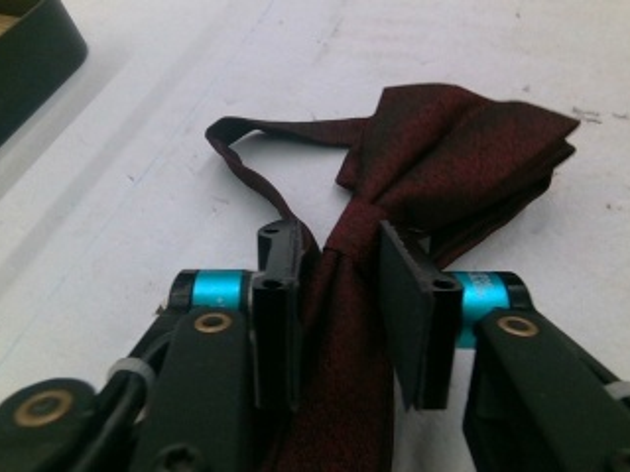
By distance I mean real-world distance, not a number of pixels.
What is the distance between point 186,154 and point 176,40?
0.249 ft

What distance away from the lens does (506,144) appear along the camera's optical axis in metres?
0.102

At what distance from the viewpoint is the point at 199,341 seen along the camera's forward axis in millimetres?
63

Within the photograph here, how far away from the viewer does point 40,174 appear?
0.164 metres

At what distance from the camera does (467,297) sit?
0.078 m

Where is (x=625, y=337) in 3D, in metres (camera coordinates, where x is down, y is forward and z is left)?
(0.025, 0.106, -0.075)

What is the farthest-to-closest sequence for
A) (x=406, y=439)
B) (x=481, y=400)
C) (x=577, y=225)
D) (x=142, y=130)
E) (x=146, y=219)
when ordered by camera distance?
(x=142, y=130)
(x=146, y=219)
(x=577, y=225)
(x=406, y=439)
(x=481, y=400)

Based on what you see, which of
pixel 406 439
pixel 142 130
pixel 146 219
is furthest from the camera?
pixel 142 130

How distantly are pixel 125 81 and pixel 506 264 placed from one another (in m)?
0.172

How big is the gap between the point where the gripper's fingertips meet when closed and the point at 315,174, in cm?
4.3

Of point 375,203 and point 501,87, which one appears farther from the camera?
point 501,87

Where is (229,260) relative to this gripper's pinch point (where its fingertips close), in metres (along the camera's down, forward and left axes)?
(0.000, 0.018, 0.032)

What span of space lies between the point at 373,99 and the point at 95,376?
5.13 inches

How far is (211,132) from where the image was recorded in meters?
0.153

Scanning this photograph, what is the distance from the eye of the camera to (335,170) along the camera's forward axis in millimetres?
145

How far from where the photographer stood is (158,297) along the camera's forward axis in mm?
129

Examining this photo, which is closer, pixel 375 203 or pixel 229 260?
pixel 375 203

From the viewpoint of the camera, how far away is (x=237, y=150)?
0.513 ft

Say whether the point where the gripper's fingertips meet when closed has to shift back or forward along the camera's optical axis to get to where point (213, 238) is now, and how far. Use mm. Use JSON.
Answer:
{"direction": "forward", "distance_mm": 24}

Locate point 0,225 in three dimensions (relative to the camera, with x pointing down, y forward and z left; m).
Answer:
(-0.004, 0.153, 0.117)

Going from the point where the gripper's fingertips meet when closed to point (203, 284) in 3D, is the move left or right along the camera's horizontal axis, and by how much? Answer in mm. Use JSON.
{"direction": "left", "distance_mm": 26}

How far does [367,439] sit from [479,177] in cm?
6.2

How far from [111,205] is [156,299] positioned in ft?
0.148

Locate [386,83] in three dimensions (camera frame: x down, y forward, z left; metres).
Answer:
(-0.058, 0.163, -0.027)

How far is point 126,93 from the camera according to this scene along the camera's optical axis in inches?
7.20

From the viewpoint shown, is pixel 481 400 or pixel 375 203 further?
pixel 375 203
